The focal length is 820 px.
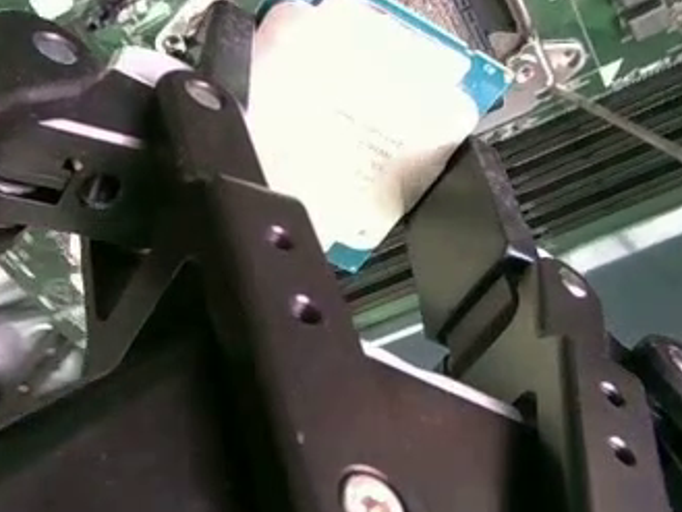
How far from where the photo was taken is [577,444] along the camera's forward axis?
0.090 meters

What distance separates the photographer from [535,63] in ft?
0.731

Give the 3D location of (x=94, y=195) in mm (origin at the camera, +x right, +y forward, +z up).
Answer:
(-33, 107, 8)

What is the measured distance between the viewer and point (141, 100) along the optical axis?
0.114 metres

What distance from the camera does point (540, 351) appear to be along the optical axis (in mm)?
110

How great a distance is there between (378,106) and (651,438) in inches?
2.95

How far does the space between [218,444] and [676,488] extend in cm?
6.8

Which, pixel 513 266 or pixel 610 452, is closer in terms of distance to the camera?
pixel 610 452

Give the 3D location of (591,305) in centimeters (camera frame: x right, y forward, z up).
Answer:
(3.7, 12.5, -0.7)

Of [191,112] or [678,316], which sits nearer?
[191,112]

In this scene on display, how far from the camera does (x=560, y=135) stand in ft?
0.787

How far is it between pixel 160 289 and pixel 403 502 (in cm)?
3.9

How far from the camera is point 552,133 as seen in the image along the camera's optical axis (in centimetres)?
23.8

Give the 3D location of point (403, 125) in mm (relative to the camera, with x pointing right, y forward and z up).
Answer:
(11, 151, 24)

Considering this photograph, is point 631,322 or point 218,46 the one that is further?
point 631,322

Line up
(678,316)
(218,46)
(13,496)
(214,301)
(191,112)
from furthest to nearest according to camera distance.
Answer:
(678,316)
(218,46)
(191,112)
(214,301)
(13,496)

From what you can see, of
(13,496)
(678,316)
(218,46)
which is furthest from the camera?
(678,316)

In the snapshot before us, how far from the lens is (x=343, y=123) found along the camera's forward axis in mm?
150

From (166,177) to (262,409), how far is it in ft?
0.137

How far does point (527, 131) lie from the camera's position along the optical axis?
0.240 meters

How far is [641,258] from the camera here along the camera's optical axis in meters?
0.257
